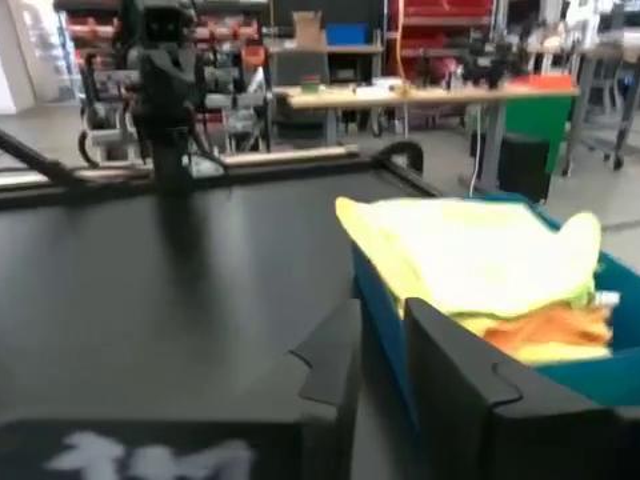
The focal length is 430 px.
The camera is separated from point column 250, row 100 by 2.078 meters.
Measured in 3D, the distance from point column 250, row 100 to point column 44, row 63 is 4.043 meters.
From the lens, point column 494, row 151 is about 2.864 meters away.
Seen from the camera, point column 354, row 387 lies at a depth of 0.072 meters.
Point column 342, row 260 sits 0.463 meters from the camera.
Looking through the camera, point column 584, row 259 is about 0.282 meters away.
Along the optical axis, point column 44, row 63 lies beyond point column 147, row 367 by 4.512 meters.
